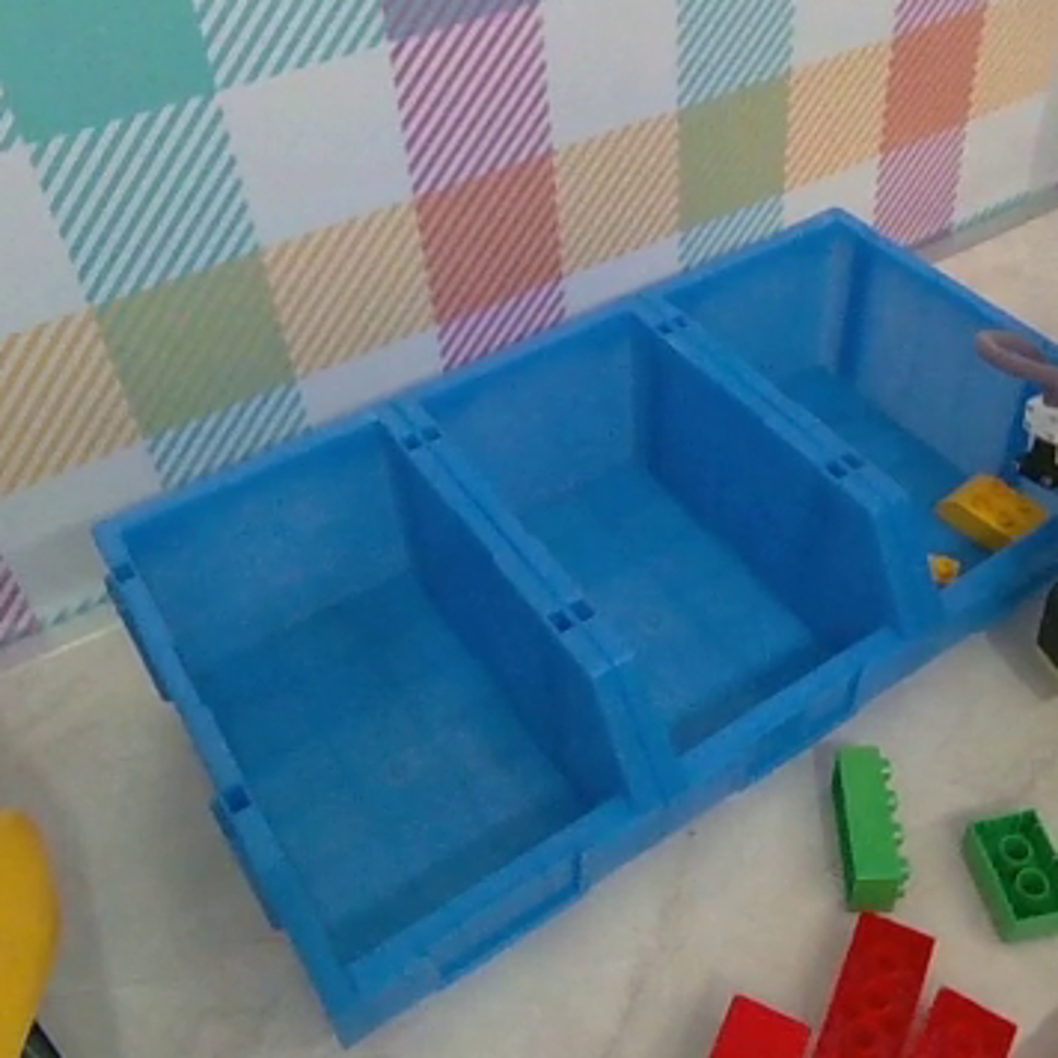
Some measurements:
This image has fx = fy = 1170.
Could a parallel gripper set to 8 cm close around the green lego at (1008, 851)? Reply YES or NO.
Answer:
YES.
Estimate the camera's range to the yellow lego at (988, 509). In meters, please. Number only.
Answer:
0.654
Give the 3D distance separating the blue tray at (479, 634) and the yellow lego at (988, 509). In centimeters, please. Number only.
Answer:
29.1
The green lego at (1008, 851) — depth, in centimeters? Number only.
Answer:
50.7
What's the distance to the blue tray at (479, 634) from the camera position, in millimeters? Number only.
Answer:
579
